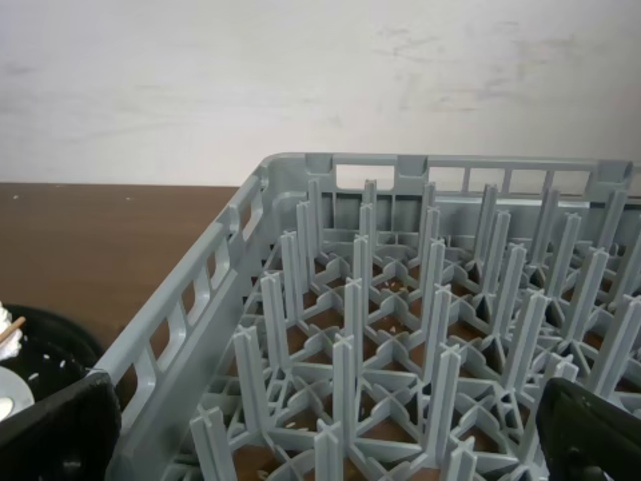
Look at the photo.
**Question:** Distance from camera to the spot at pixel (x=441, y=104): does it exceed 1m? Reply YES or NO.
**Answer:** NO

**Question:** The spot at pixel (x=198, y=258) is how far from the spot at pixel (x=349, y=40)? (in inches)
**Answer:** 14.8in

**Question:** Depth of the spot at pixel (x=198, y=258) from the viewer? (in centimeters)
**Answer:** 28.5cm

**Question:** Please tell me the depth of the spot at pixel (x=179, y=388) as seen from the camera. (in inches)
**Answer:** 10.0in

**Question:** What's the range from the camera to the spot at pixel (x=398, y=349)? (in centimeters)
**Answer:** 31.5cm

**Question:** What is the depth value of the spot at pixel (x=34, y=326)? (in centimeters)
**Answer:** 36.1cm

